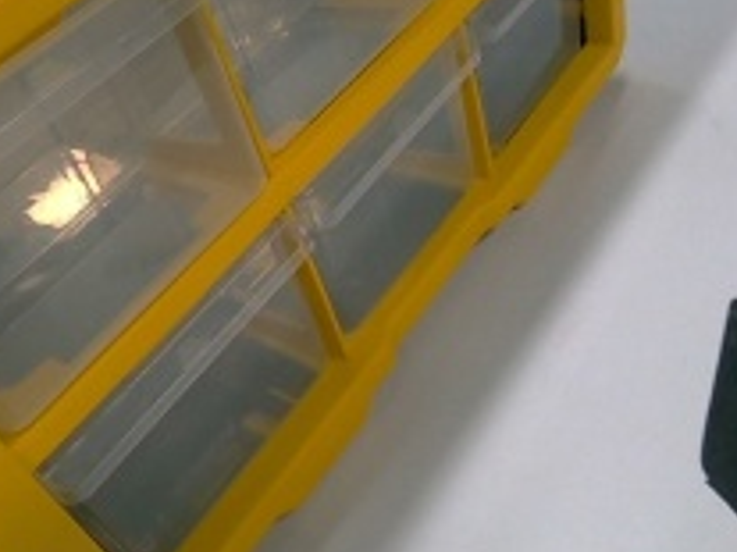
Q: Please tell me the depth of the surface at (453, 137) as seen from the camera. (in metres) Leave out the unit.
A: 0.355
Q: Please tell me the depth of the surface at (482, 140) as seen from the camera. (in metres) Leave out the unit.
A: 0.366
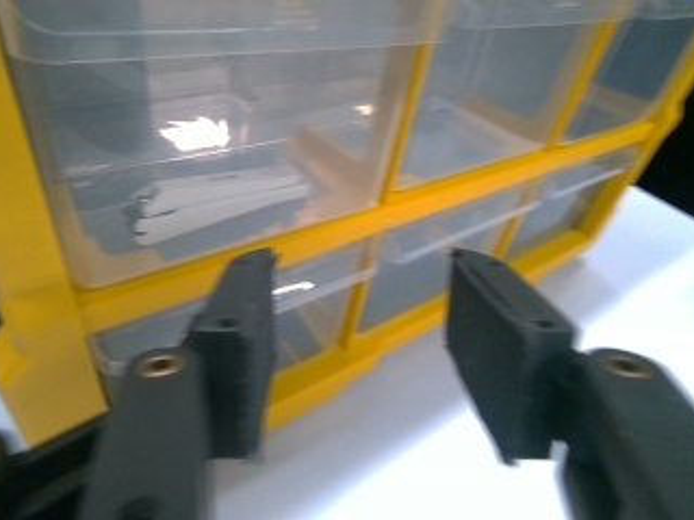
Q: Please tell me the depth of the surface at (625, 213) as seen from the camera. (in metres) Leave out the unit.
A: 0.477
Q: Please tell me the depth of the surface at (230, 176) as seen from the camera. (in metres) Leave out the unit.
A: 0.138
